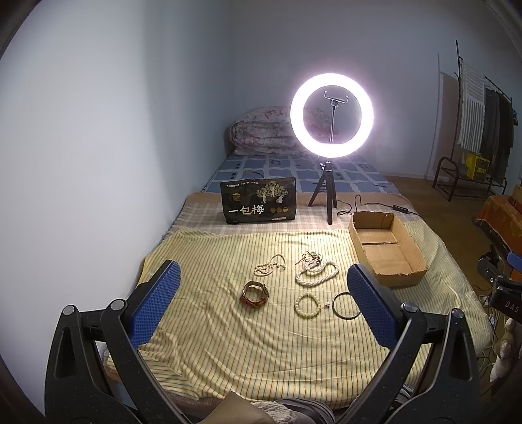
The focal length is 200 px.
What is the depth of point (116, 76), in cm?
31.5
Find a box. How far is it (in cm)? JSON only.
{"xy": [387, 249], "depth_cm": 50.2}
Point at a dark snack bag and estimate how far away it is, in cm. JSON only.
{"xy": [249, 201], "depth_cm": 63.4}
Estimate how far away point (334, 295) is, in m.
0.401
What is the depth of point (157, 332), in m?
0.318
